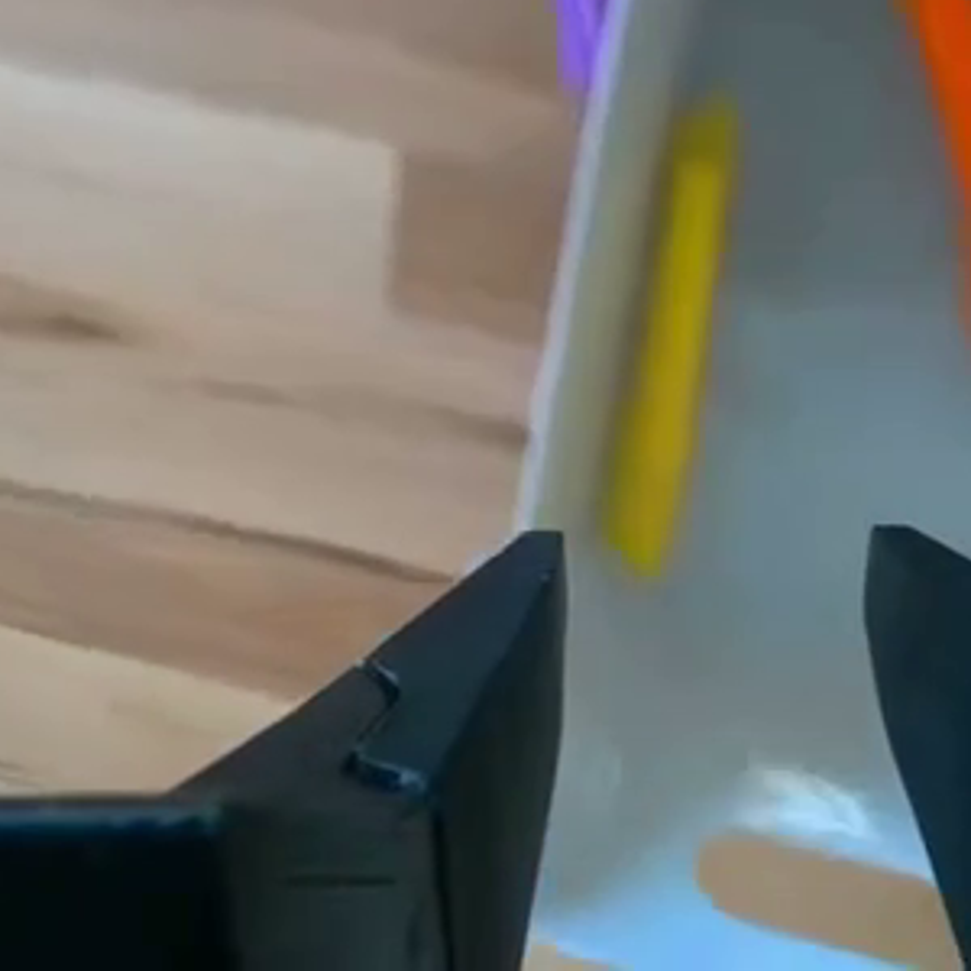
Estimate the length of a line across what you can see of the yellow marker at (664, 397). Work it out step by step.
True size ≈ 9.3 cm
Edges: (634, 566), (719, 101)
Size in the image = √((719 - 634)² + (566 - 101)²) = 473 px
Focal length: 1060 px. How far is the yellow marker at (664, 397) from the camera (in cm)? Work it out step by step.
Depth = focal length · true size / size in the image = 1060 · 9.3 / 473 = 20.8 cm
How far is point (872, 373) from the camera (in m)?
0.200
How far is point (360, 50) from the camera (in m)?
0.193
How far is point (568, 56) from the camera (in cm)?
18.8
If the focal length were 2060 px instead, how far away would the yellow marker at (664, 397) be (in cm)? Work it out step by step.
Depth = focal length · true size / size in the image = 2060 · 9.3 / 473 = 40.5 cm
